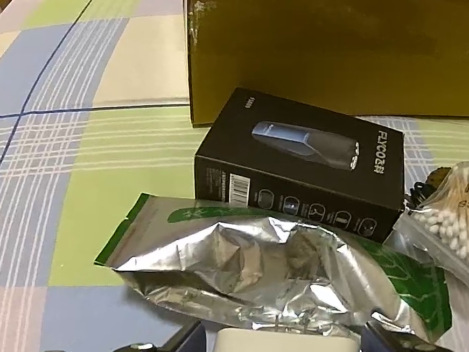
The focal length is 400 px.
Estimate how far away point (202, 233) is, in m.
0.199
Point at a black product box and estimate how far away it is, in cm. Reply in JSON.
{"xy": [273, 153], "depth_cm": 24.0}
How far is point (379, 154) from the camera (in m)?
0.251
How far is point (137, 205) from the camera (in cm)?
23.9
